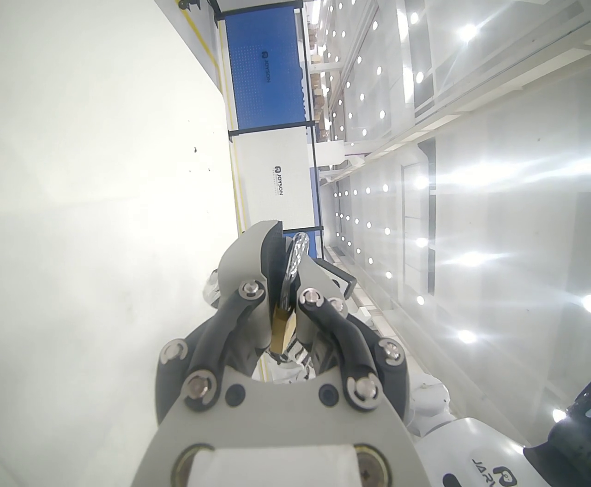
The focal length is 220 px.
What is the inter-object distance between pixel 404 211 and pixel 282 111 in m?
4.07

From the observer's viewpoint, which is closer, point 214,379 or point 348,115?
point 214,379

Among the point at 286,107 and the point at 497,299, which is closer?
the point at 286,107

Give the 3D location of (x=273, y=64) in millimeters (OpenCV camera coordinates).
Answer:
(-159, -2171, 2600)

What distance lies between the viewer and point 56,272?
15.6 centimetres

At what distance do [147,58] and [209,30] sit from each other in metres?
3.02

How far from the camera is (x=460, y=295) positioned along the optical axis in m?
4.22

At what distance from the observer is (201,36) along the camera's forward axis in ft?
6.91

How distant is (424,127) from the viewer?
416.4cm

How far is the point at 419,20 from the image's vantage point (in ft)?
12.12

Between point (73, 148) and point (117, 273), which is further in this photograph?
point (117, 273)

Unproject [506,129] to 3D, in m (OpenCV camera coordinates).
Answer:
(3.523, -1.816, 3.241)

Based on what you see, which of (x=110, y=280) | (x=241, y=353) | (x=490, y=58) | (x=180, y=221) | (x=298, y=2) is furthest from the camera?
(x=490, y=58)

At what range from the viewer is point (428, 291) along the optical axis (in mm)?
4944

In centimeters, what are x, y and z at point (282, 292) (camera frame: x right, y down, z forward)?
(-0.2, 2.5, 11.4)

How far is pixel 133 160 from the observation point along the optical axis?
0.25 meters

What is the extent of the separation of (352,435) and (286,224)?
9.889ft

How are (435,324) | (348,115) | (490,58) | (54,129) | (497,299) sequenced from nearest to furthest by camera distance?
(54,129), (490,58), (497,299), (435,324), (348,115)

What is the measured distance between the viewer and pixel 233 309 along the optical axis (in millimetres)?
84

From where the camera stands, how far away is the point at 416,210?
5031mm

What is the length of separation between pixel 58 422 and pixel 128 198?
20.5 cm

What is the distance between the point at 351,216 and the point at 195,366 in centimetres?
762.6

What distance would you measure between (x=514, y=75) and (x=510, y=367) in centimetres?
462.8
